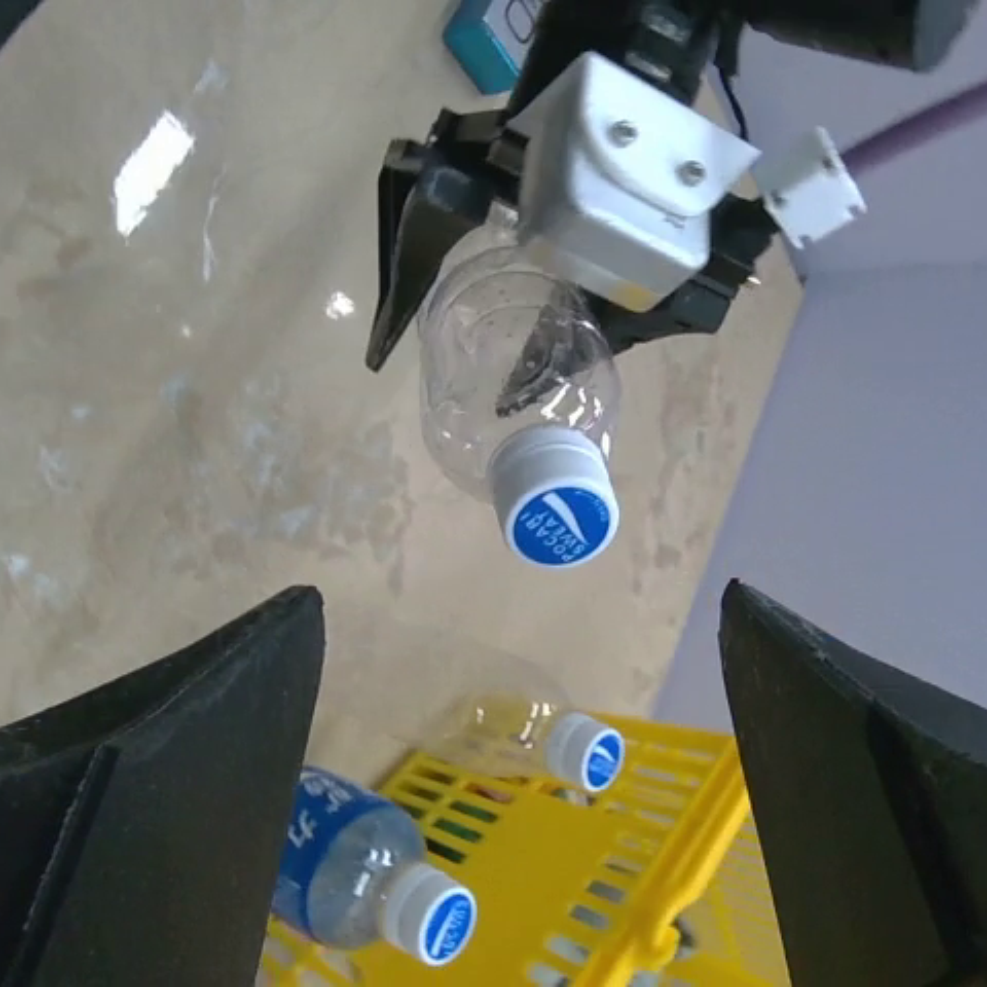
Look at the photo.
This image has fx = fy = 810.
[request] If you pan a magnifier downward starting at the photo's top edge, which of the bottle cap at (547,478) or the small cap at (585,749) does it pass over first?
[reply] The bottle cap
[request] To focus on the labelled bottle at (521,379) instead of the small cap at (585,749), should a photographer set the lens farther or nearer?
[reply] Nearer
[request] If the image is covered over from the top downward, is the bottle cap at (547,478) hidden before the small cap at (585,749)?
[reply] Yes
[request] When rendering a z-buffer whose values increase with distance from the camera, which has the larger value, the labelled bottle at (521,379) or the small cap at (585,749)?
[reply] The small cap
